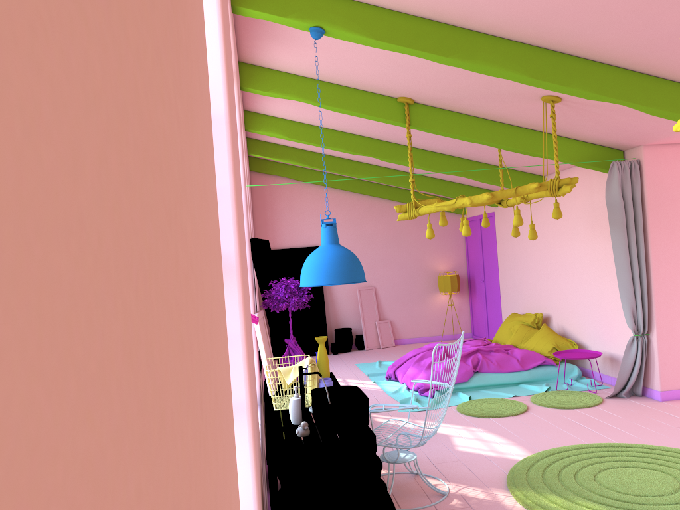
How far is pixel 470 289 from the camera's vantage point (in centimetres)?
1262

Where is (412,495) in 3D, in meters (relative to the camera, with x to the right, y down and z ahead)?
(0.57, 1.82, 4.61)

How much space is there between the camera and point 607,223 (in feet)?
24.6

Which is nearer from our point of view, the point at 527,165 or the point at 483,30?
the point at 483,30

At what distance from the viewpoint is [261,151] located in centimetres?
1027

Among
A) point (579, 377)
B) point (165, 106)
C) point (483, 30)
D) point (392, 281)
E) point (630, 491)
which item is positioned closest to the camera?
point (165, 106)

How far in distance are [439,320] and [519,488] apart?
818 cm

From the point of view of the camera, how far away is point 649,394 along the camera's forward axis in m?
6.91

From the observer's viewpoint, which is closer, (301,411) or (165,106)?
(165,106)

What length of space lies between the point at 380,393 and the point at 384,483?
5.13 metres

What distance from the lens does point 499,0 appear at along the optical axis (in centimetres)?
417

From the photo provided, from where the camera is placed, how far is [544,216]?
30.0 ft

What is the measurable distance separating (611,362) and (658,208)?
82.9 inches

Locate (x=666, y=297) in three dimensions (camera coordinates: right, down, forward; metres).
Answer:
(3.74, 0.41, 6.74)

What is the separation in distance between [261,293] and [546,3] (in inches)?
155

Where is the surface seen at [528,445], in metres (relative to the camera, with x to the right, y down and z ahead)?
(1.78, 1.73, 5.56)

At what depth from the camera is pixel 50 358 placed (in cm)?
20

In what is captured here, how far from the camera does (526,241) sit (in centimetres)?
981

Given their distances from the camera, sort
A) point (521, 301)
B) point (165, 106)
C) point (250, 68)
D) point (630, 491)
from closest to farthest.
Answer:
1. point (165, 106)
2. point (630, 491)
3. point (250, 68)
4. point (521, 301)

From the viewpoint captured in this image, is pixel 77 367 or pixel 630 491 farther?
pixel 630 491

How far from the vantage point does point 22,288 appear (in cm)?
18

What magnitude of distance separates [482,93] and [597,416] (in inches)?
143

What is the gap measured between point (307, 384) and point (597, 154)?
4601mm
